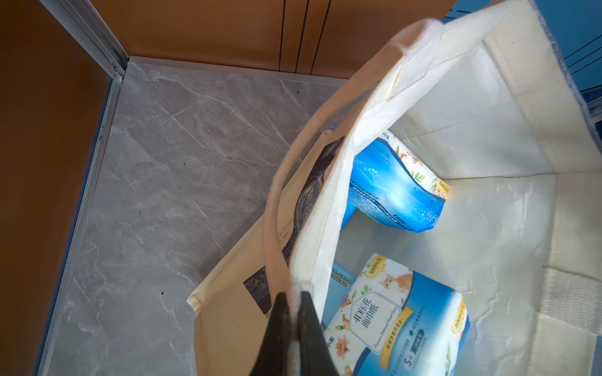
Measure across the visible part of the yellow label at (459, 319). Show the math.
True span ≈ 2.7 cm
Edges: (454, 333), (465, 303)
Span in the image = √((465 − 454)² + (333 − 303)²) = 32 px
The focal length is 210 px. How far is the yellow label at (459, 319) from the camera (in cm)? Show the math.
Depth = focal length × true span / span in the image = 210 × 2.7 / 32 = 17.7 cm
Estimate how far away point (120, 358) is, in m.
0.305
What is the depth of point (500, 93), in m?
0.172
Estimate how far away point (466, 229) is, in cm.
24.5
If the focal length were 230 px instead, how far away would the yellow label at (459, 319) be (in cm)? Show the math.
Depth = focal length × true span / span in the image = 230 × 2.7 / 32 = 19.4 cm
